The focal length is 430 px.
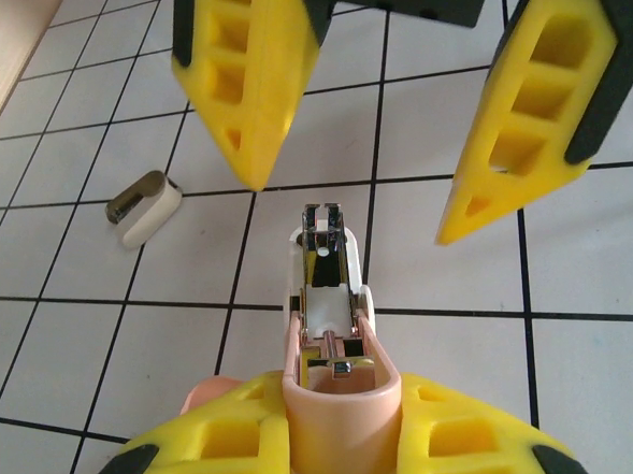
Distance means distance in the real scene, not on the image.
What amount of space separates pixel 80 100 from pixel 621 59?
0.556 m

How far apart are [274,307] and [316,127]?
0.523ft

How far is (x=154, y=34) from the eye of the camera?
1.696ft

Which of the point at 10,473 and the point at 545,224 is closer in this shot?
the point at 545,224

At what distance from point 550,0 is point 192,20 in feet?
0.270

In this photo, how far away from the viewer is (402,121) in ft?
1.106

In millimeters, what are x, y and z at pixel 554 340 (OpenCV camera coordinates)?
(134, 58, 235)

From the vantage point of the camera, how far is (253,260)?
327mm

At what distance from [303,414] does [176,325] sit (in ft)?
0.912

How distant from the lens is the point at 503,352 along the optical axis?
0.241m

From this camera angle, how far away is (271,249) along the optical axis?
12.81 inches

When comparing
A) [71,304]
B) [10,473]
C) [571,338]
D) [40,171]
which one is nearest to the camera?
[571,338]

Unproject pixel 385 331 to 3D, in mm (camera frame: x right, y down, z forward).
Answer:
(44, 60, 269)

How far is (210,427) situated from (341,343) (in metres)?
0.052

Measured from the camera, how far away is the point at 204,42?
0.109m

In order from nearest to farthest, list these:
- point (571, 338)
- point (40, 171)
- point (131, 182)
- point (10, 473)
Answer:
1. point (571, 338)
2. point (10, 473)
3. point (131, 182)
4. point (40, 171)

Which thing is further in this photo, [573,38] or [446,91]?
[446,91]

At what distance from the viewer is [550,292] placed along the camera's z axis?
9.68 inches

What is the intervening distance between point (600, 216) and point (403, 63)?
0.657 feet

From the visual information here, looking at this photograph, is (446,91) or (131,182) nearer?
(446,91)

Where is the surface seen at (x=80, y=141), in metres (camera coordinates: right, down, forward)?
(-0.260, -0.105, 0.471)

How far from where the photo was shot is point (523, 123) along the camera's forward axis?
0.313 feet

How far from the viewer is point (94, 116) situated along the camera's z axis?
483 mm
